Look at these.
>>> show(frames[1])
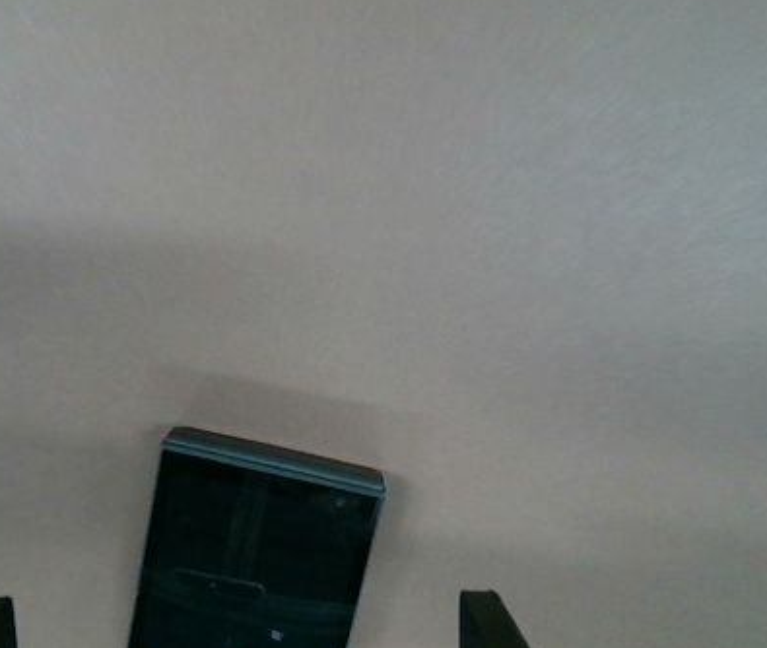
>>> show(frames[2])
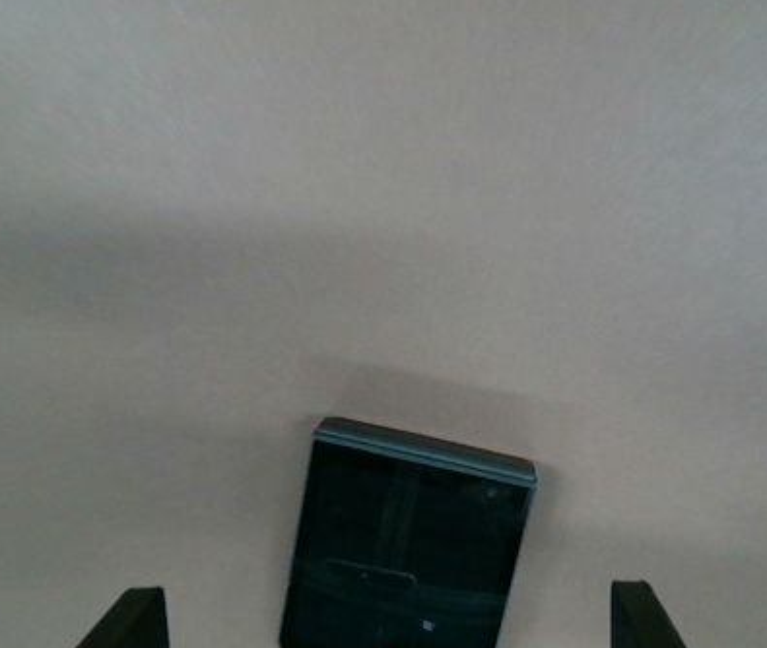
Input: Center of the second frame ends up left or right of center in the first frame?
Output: left
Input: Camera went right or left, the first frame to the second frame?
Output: left
